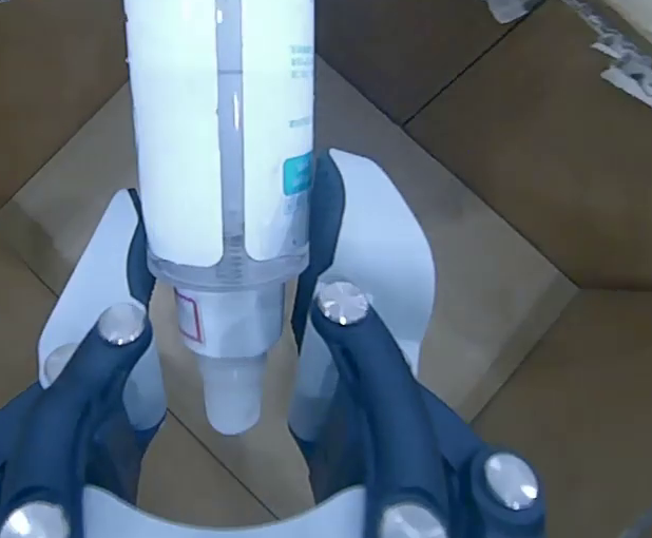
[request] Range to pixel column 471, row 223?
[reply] 0.320 metres
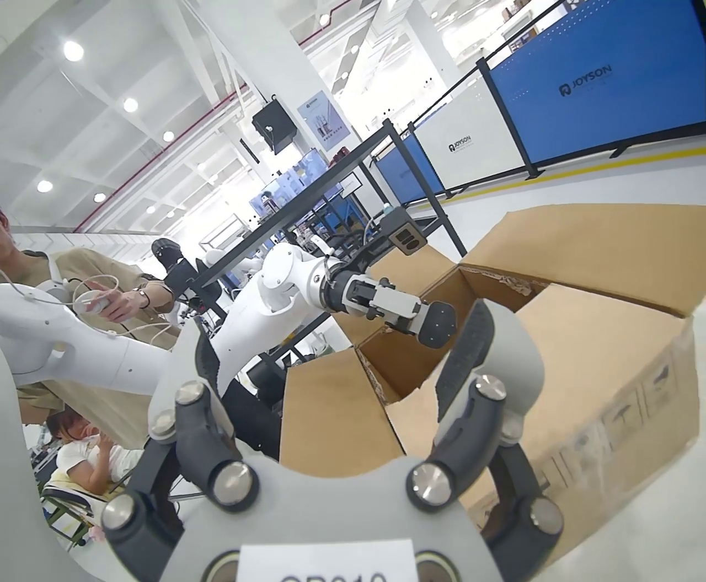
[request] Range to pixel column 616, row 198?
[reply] 1.499 metres
